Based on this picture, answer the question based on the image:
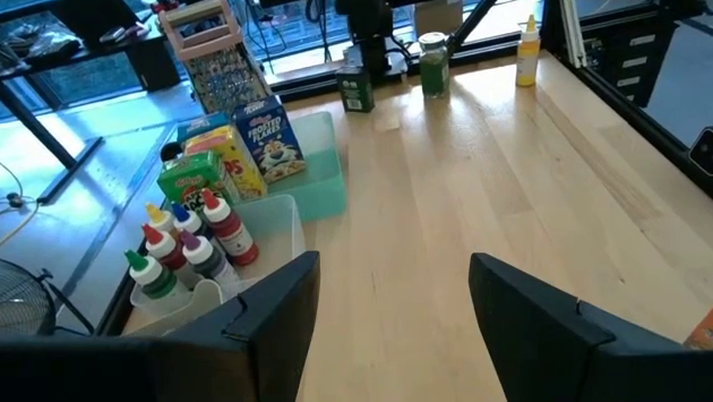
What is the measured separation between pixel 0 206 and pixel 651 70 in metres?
3.419

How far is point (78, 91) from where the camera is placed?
3430 millimetres

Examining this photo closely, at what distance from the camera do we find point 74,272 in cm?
181.0

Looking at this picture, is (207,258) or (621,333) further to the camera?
(207,258)

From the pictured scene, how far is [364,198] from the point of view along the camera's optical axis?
530mm

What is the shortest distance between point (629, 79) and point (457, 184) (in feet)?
1.879

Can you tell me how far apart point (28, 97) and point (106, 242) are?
8.350ft

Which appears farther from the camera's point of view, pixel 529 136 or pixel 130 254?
pixel 529 136

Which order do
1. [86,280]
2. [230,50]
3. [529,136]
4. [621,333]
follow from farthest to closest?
1. [86,280]
2. [230,50]
3. [529,136]
4. [621,333]

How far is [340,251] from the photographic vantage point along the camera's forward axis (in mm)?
468

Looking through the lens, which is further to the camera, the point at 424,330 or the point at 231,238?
the point at 231,238

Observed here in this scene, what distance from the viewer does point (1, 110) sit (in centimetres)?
326.0

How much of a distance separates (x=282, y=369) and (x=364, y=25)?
70.7cm

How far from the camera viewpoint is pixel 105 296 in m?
1.646

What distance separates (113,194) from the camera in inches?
89.51

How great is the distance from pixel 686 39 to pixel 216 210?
3.111 meters

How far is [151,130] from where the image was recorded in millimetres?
2835

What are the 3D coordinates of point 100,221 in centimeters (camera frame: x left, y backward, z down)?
(146.7, -208.8, 11.6)

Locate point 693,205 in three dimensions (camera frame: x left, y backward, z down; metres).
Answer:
(-0.381, -0.407, 0.005)

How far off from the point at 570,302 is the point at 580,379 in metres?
0.017

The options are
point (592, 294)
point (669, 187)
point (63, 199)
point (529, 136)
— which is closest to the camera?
point (592, 294)

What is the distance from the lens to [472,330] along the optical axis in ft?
1.174

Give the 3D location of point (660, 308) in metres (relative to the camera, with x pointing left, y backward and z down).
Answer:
(-0.283, -0.334, 0.100)
